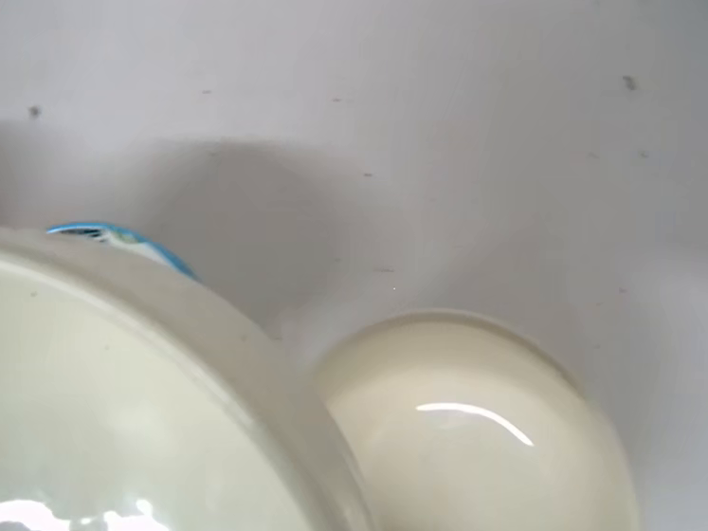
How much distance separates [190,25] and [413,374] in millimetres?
214

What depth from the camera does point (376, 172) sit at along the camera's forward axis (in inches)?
11.08

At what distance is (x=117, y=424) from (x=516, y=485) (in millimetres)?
127

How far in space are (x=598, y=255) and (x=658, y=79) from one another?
74mm

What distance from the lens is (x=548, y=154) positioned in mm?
263

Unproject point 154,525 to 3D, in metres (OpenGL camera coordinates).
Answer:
(-0.042, -0.051, -0.138)

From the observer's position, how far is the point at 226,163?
0.301 meters

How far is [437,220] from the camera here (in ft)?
0.886

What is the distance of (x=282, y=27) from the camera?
309 millimetres

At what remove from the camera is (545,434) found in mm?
197

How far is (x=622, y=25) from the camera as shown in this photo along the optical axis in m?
0.266

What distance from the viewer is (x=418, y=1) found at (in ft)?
0.960

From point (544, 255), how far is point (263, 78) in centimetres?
15.3

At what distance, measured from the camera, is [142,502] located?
137 mm

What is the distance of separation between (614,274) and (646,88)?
7.4cm

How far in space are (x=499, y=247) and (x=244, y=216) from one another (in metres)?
0.116

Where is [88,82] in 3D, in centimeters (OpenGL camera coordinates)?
(-13.9, 9.0, -33.2)

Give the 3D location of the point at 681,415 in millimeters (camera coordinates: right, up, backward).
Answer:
(119, -50, -233)
